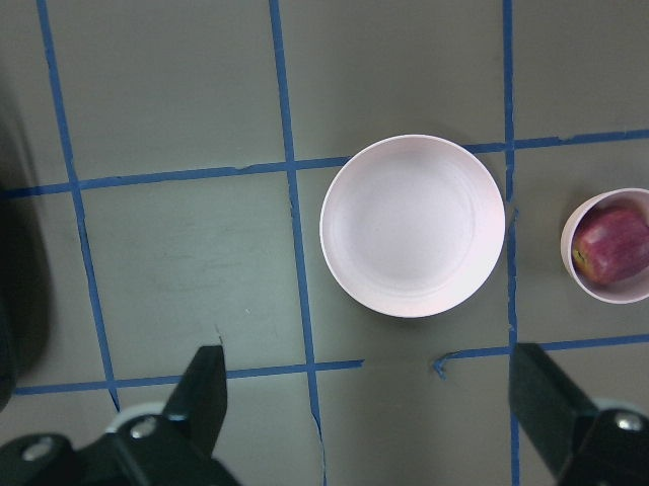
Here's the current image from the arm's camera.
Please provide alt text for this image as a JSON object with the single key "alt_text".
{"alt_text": "Pale dish and a small container holding a red fruit on a grey surface with blue tape lines, seen above dark gripper fingers"}
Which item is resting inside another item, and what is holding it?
A red fruit in a small, pale container
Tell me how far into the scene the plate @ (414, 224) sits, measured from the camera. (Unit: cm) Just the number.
52.2
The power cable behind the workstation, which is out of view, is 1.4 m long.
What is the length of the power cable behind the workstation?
The power cable is 1.4 m long.
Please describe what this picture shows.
The picture shows a pale pink plate and a small, pale container holding a red, apple-like fruit on a grey surface marked with a grid of blue tape, with the dark fingers of a gripper visible at the bottom.
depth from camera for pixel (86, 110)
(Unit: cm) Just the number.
50.3
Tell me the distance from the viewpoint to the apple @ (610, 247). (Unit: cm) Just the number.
46.9
